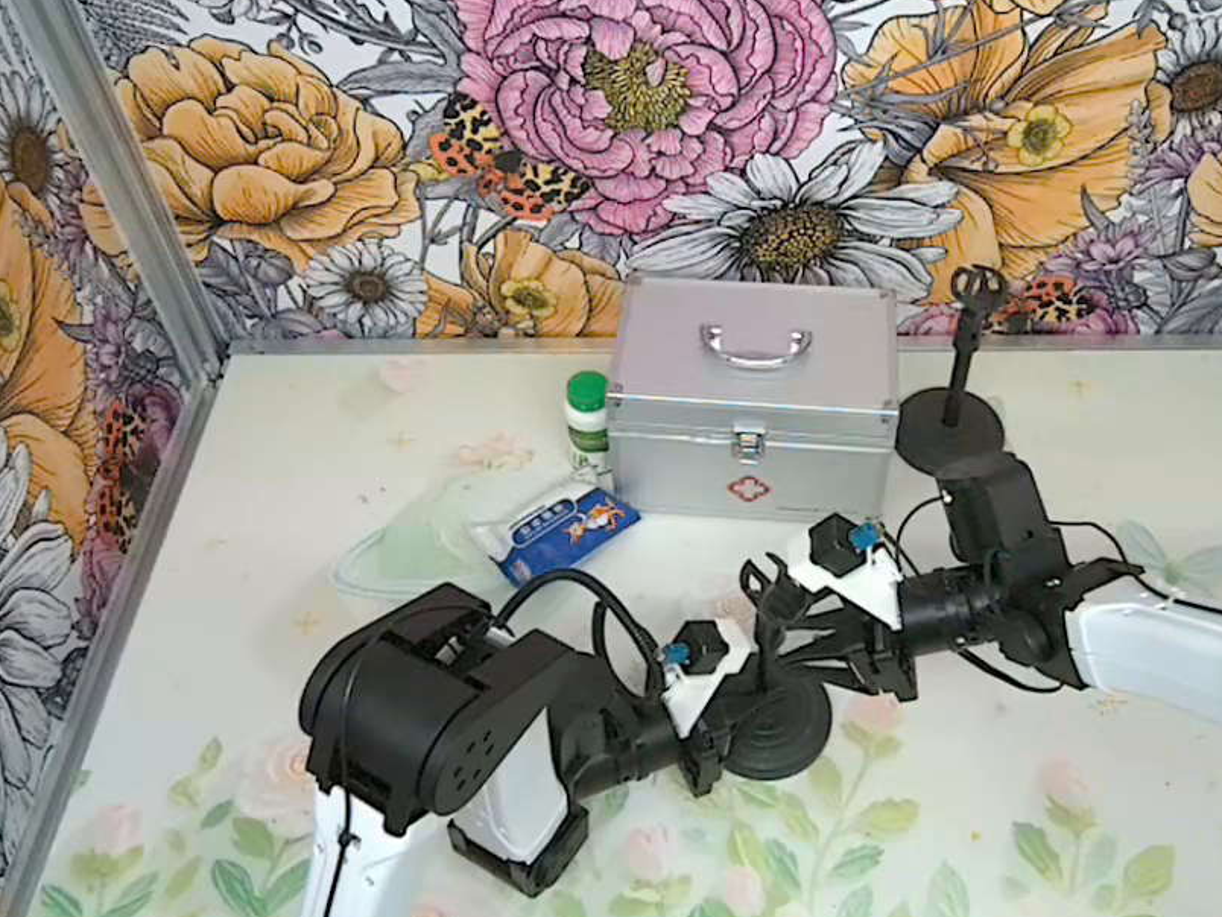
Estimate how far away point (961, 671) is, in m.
0.834
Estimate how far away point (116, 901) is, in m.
0.868
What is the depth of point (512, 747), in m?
0.628
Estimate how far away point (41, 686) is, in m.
0.977
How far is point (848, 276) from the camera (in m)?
1.213
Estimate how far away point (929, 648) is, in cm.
80.6
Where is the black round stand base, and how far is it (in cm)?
(921, 431), 115.7 cm
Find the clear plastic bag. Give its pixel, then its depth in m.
(444, 540), 1.076 m
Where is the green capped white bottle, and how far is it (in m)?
(584, 406), 1.056 m
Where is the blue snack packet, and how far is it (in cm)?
(554, 540), 104.2 cm
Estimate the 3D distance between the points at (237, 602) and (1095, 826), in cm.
76.3
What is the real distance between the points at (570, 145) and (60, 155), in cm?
44.4
